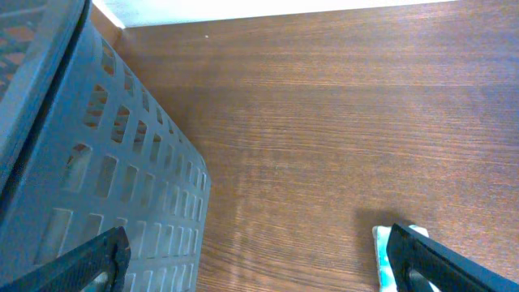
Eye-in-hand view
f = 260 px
Is the grey perforated basket at (110, 171) left or right of the robot hand? left
Is the grey perforated basket at (110, 171) beyond where the jaws end up after a 10 cm advance along their pointing direction? Write 1 for yes and 0 for no. 0
